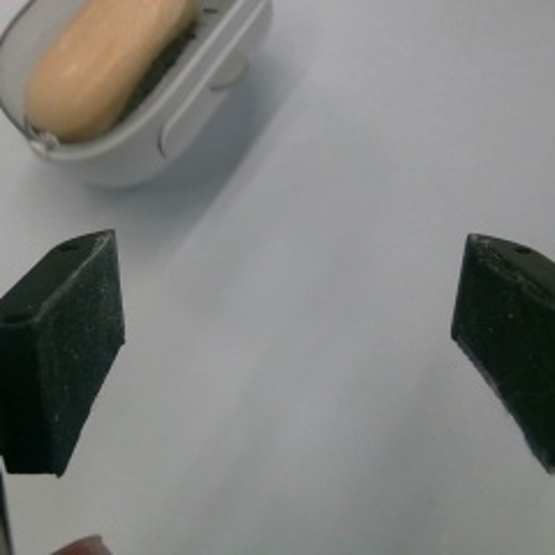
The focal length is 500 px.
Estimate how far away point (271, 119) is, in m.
0.254
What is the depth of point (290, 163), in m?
0.248
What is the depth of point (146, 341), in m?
0.225
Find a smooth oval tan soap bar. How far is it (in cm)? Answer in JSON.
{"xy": [91, 68], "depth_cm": 18.7}
